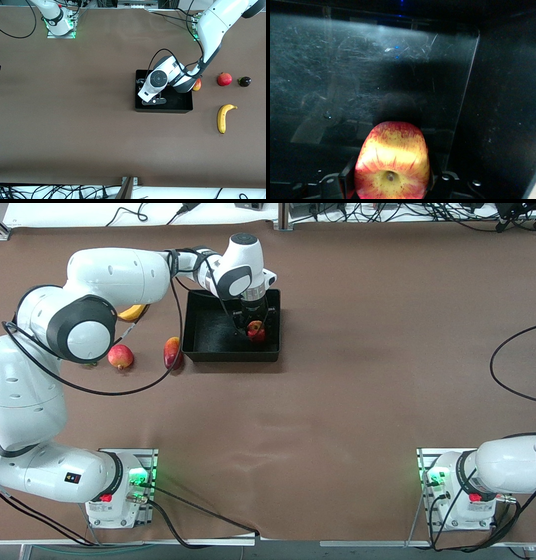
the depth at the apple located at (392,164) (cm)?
The depth is 12.5 centimeters.
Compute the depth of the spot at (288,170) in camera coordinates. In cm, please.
Somewhere near 21.0 centimeters.
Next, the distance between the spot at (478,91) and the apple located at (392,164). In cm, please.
Best guess: 10.0 centimeters.
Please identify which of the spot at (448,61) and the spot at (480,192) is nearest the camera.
The spot at (480,192) is nearer the lens.
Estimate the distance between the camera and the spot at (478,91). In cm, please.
Its depth is about 15.0 centimeters.
